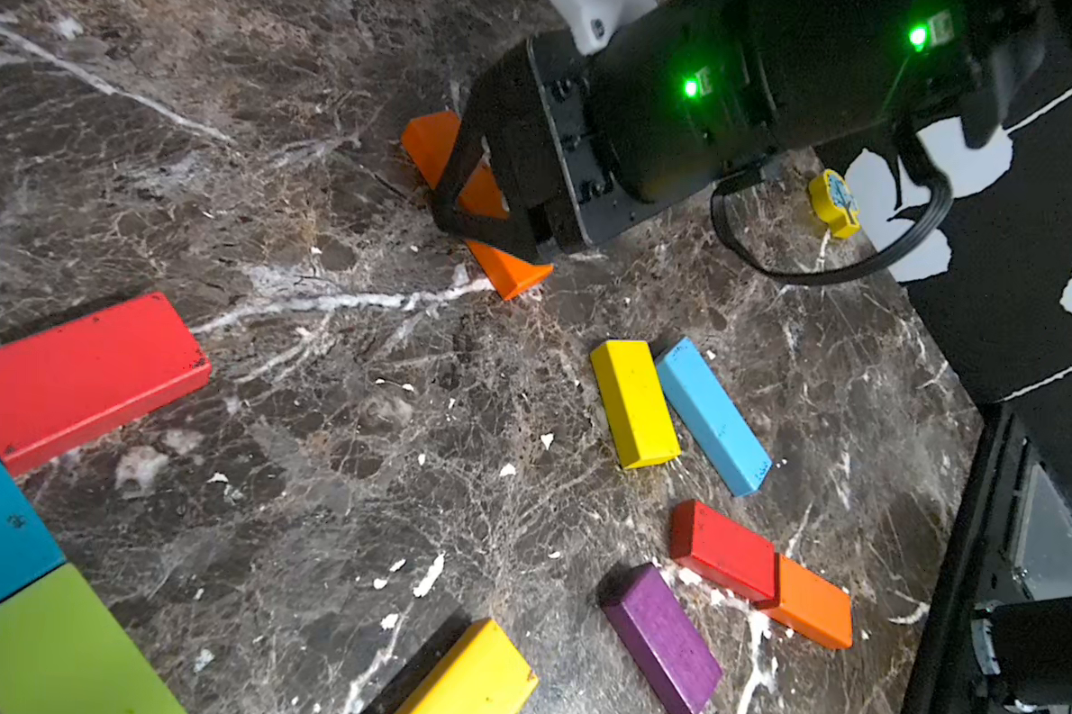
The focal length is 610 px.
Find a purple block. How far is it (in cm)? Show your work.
Location: (671, 652)
Edges: (628, 586), (704, 705)
Size in the image = √((704 − 628)² + (705 − 586)²) = 141 px
Physical size ≈ 6.1 cm
Depth = focal length × physical size ÷ size in the image = 610 × 6.1 ÷ 141 = 26.4 cm
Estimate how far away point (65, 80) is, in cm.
21.6
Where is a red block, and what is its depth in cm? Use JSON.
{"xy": [64, 385], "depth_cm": 17.4}
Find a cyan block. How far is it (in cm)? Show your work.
Location: (694, 393)
Edges: (667, 352), (758, 487)
Size in the image = √((758 − 667)² + (487 − 352)²) = 163 px
Physical size ≈ 8.7 cm
Depth = focal length × physical size ÷ size in the image = 610 × 8.7 ÷ 163 = 32.6 cm
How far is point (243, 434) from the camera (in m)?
0.211
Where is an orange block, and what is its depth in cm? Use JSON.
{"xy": [431, 134], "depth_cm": 28.7}
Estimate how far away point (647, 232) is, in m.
0.381
